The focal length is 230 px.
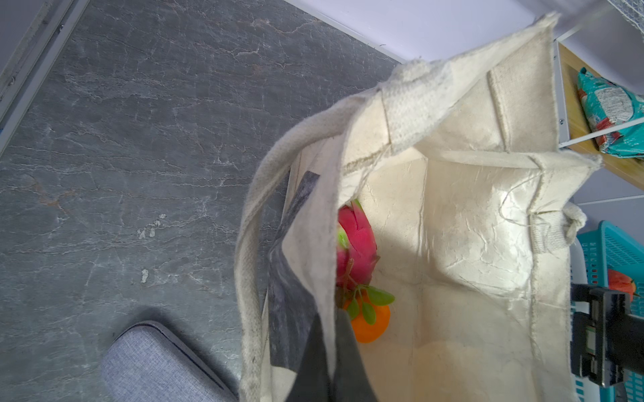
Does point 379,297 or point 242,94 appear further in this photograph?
point 242,94

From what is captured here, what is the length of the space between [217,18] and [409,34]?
0.374m

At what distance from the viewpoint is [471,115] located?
0.553 feet

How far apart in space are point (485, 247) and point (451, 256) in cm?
4.7

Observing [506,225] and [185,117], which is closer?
[506,225]

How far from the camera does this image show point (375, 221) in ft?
1.193

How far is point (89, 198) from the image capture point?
26.6 cm

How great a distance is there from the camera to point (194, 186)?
30.7 cm

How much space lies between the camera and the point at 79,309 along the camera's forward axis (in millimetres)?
245

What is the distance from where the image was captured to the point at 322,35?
0.438 metres

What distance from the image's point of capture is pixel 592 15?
0.396 m

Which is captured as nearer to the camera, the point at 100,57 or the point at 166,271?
the point at 166,271

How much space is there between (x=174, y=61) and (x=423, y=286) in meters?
0.482

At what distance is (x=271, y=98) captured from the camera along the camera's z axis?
37.3cm

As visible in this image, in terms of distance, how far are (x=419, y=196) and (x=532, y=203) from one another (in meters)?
0.146

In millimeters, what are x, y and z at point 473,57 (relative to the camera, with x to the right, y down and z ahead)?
(67, -60, 102)

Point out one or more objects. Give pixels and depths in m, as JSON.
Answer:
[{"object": "orange", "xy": [371, 323], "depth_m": 0.263}, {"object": "dragon fruit", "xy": [359, 244], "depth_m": 0.280}]

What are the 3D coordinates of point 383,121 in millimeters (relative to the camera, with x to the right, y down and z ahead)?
(24, -29, 92)
